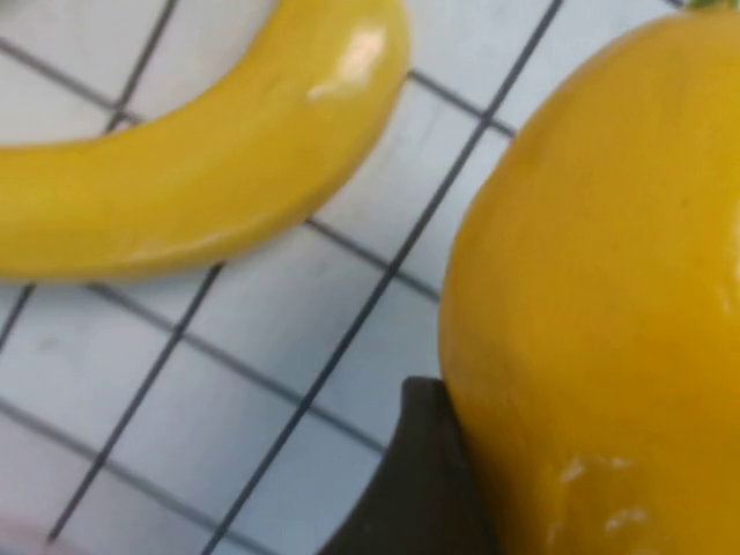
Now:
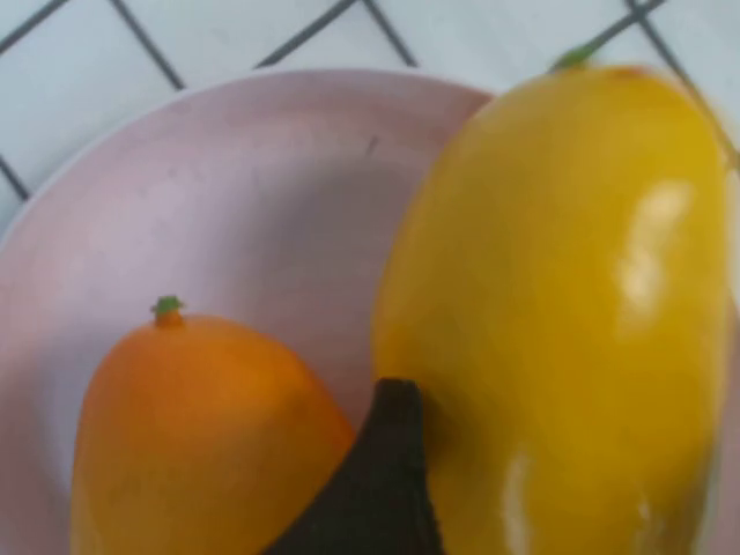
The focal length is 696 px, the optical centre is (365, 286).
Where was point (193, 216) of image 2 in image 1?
out of view
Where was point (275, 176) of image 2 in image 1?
out of view
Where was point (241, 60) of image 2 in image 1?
out of view
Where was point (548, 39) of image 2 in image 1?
out of view
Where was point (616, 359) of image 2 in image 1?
out of view
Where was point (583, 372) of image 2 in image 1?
out of view
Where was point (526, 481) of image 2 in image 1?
out of view
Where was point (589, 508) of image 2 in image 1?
out of view
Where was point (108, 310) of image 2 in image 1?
out of view
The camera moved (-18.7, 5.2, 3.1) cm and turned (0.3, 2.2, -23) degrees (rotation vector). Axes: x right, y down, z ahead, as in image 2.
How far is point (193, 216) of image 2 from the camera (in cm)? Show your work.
Match in image 1: out of view, so can't triangulate
Depth by eye: about 17.5 cm
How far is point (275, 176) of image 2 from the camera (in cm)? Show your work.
Match in image 1: out of view, so can't triangulate
Depth by eye: about 17.3 cm
